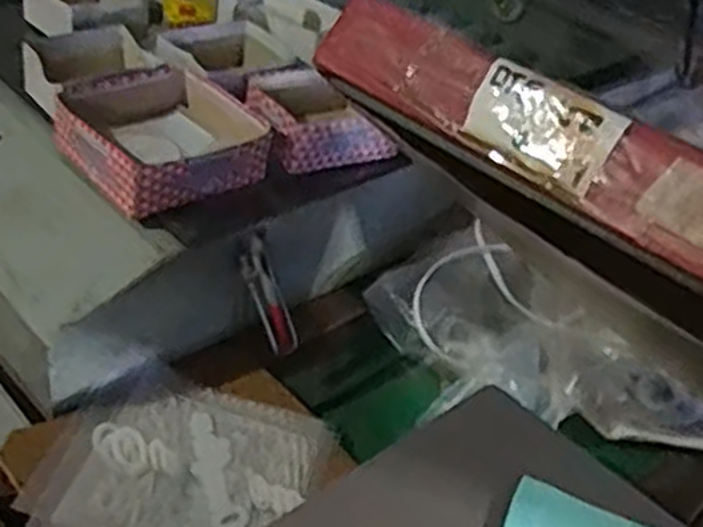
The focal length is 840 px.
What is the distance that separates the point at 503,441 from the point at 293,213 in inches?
12.62

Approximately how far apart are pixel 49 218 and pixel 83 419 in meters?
0.21

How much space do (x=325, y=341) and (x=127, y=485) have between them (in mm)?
308

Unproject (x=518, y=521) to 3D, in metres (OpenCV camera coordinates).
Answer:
(0.129, 0.201, 0.665)

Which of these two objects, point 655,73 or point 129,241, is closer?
point 129,241

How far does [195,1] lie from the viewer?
1.09 meters

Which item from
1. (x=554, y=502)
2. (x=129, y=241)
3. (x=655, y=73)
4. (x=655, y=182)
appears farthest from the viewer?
(x=655, y=73)

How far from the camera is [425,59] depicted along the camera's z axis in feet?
1.26

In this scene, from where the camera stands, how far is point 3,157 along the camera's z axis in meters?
0.91

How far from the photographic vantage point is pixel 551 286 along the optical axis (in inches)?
41.02

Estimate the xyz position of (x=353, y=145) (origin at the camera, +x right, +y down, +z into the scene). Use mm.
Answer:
(1, -130, 949)

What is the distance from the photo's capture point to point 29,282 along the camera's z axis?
0.80m

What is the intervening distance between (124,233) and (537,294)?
513 millimetres

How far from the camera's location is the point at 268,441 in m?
0.83

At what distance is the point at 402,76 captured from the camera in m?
0.39

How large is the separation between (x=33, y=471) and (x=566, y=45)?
1.26 meters

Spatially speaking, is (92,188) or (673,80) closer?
(92,188)

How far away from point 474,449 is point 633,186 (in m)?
0.43

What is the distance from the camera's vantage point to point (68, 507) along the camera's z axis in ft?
2.30

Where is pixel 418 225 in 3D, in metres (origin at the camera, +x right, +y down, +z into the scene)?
(0.082, -0.047, 1.068)

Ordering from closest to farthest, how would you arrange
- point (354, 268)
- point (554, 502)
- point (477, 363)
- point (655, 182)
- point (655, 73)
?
point (655, 182)
point (554, 502)
point (477, 363)
point (354, 268)
point (655, 73)

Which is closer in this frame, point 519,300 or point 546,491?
point 546,491

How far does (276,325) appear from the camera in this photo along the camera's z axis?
88.0 centimetres
